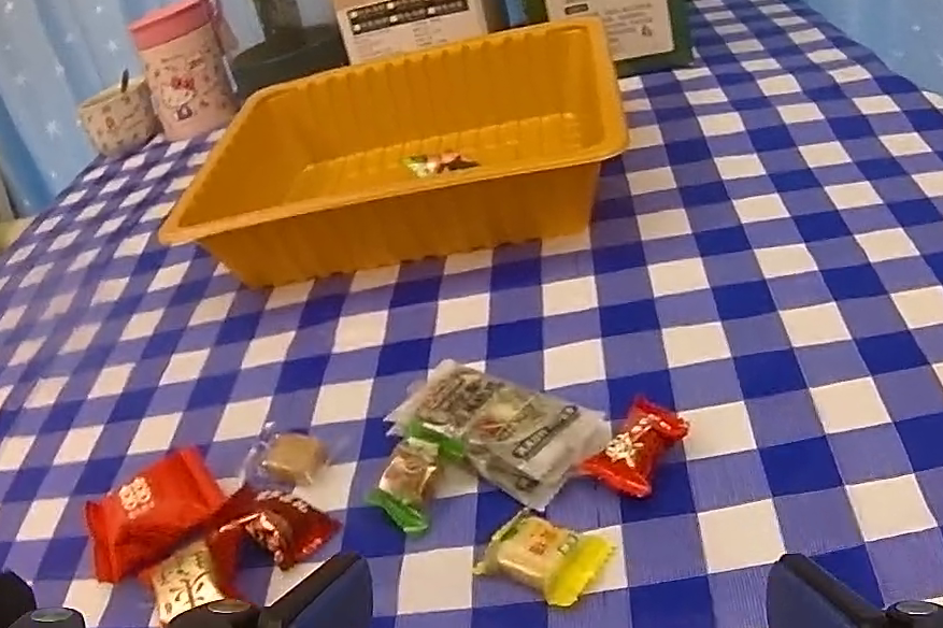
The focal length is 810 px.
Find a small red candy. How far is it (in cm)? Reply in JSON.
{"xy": [634, 451], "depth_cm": 29.6}
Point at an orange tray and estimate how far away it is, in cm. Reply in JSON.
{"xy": [294, 255], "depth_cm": 44.6}
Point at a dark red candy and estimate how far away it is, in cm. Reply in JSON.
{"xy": [277, 529], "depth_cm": 29.8}
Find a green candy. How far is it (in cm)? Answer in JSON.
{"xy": [409, 475], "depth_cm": 31.0}
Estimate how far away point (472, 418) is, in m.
0.319
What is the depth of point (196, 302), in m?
0.475
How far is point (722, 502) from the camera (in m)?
0.290
